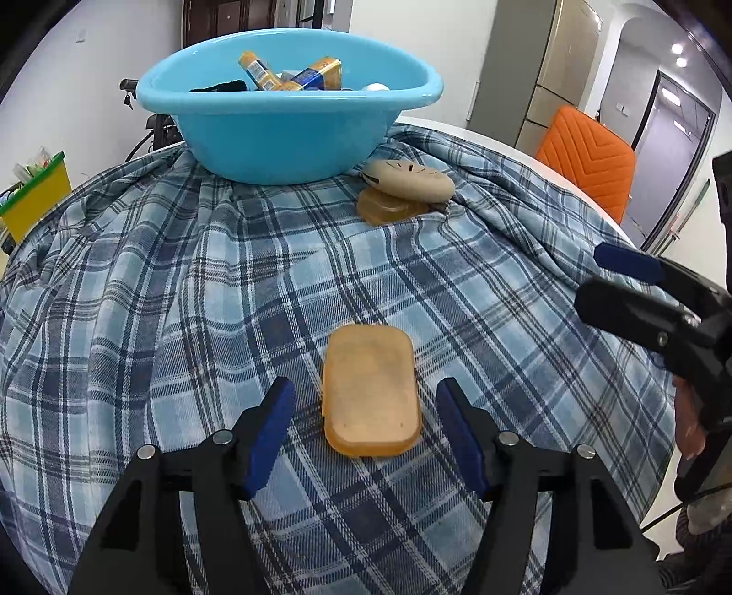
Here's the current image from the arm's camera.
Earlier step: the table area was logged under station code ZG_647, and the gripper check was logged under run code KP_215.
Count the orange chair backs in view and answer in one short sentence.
There is one orange chair back in view.
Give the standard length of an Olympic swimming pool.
50 metres
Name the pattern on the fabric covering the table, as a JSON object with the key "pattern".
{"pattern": "plaid"}
Is the width of the amber rounded-rectangle lid near (369, 388) above 2 centimetres? Reply YES or NO.
YES.
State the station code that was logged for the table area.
ZG_647
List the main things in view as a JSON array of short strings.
["tablecloth", "basin", "tan rounded-rectangle object", "tan oval object", "orange chair back", "yellow and green container", "black gripper fingers"]
